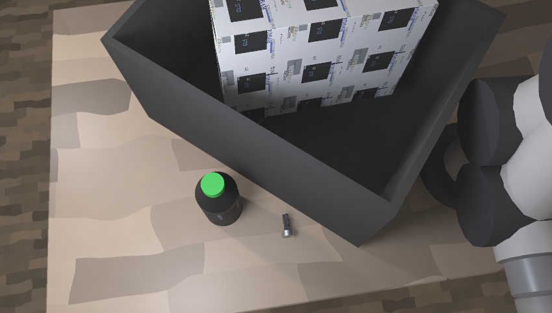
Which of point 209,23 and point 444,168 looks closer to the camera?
point 444,168

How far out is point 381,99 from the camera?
2.460 ft

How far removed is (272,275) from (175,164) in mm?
234

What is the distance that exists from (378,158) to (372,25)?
9.92 inches

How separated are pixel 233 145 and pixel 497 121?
31.6cm

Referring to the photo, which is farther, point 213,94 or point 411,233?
point 213,94

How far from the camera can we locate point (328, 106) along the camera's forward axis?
0.746 m

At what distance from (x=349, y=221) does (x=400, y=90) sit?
0.292 meters

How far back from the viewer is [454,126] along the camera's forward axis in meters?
0.698

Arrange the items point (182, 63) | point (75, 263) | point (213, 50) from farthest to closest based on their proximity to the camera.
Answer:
point (213, 50), point (182, 63), point (75, 263)

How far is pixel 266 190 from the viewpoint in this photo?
0.698 meters

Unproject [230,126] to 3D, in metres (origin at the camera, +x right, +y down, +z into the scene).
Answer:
(-0.053, -0.036, 0.524)

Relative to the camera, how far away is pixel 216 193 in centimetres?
56.2

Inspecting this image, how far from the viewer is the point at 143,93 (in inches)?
24.94

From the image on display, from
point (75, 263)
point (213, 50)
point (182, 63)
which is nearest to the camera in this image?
point (75, 263)

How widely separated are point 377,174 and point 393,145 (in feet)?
0.188

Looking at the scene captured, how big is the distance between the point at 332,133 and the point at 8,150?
55.13 inches

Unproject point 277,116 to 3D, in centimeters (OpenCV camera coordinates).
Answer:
(0.3, -6.6, 73.9)

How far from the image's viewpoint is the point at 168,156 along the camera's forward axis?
2.355ft

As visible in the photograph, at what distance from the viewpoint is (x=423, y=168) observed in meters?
0.685

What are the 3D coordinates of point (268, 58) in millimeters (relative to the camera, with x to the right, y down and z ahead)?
(-9, -119, 539)

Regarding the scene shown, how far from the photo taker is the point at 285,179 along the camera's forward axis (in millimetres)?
582

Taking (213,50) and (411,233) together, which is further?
(213,50)
